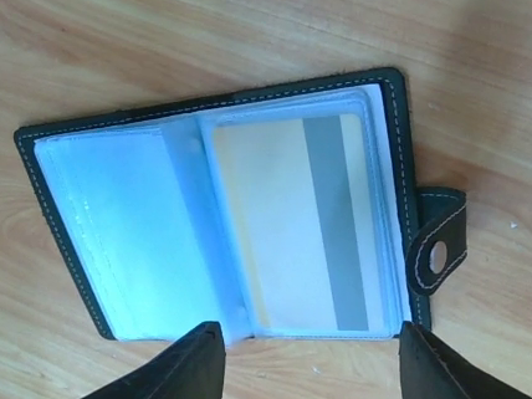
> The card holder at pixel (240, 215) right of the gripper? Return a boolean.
false
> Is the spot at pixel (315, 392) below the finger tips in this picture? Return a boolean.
True.
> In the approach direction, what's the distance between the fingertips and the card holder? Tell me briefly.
Something like 6.3 centimetres.
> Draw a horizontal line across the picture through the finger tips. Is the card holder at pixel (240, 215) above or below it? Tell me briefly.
In the picture, the card holder at pixel (240, 215) is above the finger tips.
